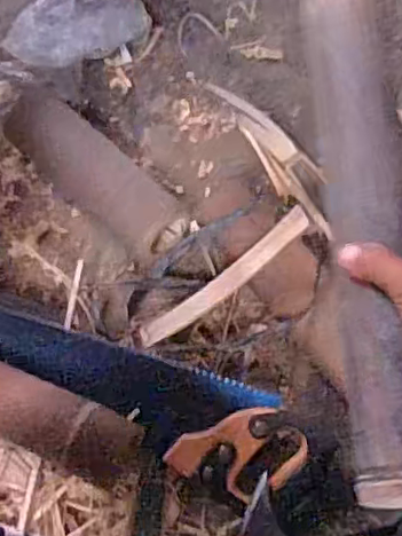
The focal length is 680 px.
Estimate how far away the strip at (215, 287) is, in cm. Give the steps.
Opposite edges: (142, 347), (307, 217)
True span ≈ 21.8 cm
Span in the image = √((307 − 142)² + (347 − 217)²) = 210 px
Depth = focal length × true span ÷ span in the image = 680 × 21.8 ÷ 210 = 70.6 cm
